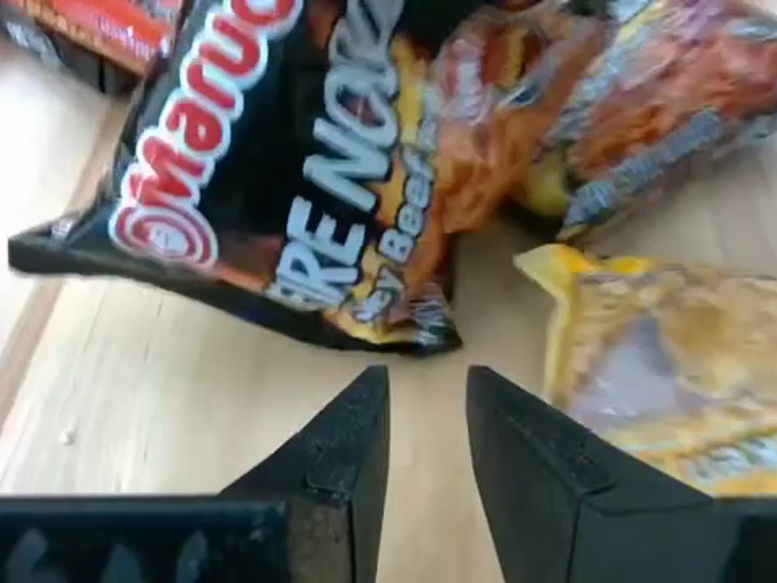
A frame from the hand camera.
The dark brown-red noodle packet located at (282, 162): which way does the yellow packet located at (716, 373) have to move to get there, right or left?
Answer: Left
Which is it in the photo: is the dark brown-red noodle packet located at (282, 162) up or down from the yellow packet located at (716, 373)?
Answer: Up
